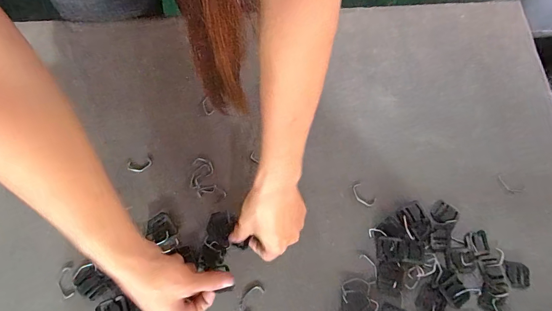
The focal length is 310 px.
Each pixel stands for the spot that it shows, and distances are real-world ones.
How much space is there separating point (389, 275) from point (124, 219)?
12.71 inches

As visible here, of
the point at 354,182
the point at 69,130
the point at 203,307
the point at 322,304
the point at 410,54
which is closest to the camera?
the point at 69,130

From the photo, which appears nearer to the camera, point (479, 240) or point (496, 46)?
point (479, 240)

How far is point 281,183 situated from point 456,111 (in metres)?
0.339

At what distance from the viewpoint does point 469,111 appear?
1.619 ft

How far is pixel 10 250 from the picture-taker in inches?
15.96

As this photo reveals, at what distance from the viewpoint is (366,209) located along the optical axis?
1.411 ft

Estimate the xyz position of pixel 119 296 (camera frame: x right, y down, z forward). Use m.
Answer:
(-0.191, 0.172, 0.385)

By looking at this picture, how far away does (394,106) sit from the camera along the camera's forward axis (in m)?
0.475

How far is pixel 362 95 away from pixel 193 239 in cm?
31.5

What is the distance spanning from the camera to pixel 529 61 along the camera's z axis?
0.512 metres

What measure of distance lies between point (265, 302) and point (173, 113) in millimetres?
287

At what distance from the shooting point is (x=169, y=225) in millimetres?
409

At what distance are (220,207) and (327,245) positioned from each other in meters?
0.151

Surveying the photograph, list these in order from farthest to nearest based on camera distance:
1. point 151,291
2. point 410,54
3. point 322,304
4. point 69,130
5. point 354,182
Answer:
point 410,54
point 354,182
point 322,304
point 151,291
point 69,130

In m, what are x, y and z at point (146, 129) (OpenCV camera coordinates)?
(-0.184, -0.037, 0.447)

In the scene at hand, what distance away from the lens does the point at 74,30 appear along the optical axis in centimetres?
48.6

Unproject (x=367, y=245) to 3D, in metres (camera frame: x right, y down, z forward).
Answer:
(0.121, 0.119, 0.417)

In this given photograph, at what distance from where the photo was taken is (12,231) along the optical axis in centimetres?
41.0

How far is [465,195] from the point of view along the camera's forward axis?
17.26 inches

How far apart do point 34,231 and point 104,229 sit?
8.16 inches

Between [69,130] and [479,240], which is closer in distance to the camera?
[69,130]
